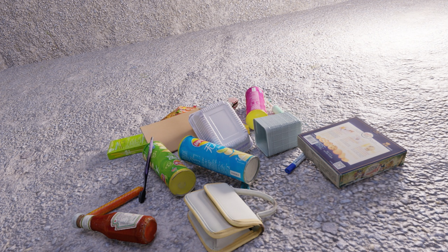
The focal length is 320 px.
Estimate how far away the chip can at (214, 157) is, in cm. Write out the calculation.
Opposite edges: (180, 143), (258, 172)
True size across the line of sight ≈ 21.0 cm
Size in pixels = sqrt((258 - 180)^2 + (172 - 143)^2) = 83 px
Distance from the camera = focal length * true size / size in pixels = 320 * 21.0 / 83 = 81.0 cm
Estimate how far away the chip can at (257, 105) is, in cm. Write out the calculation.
Opposite edges: (253, 86), (253, 129)
True size across the line of sight ≈ 14.7 cm
Size in pixels = 129 - 86 = 43 px
Distance from the camera = focal length * true size / size in pixels = 320 * 14.7 / 43 = 109.4 cm
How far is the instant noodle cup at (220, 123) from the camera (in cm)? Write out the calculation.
Opposite edges: (218, 101), (245, 151)
True size across the line of sight ≈ 16.1 cm
Size in pixels = sqrt((245 - 218)^2 + (151 - 101)^2) = 57 px
Distance from the camera = focal length * true size / size in pixels = 320 * 16.1 / 57 = 90.4 cm
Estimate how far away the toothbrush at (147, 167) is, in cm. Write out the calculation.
Opposite edges: (153, 138), (140, 202)
True size across the line of sight ≈ 17.5 cm
Size in pixels = sqrt((153 - 140)^2 + (202 - 138)^2) = 65 px
Distance from the camera = focal length * true size / size in pixels = 320 * 17.5 / 65 = 86.2 cm
